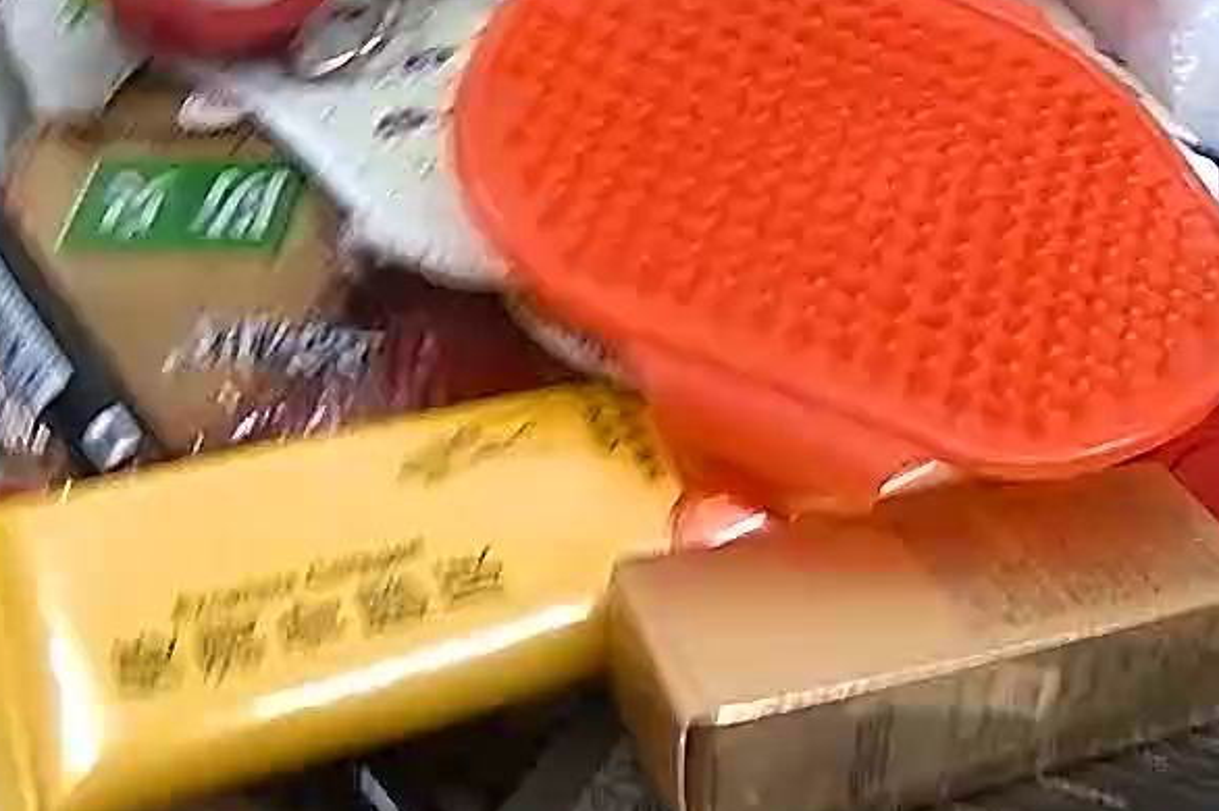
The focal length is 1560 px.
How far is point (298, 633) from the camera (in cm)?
18.8
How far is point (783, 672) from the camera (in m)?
0.173
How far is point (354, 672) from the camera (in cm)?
18.6
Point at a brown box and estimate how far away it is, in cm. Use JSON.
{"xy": [964, 637], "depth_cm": 17.9}
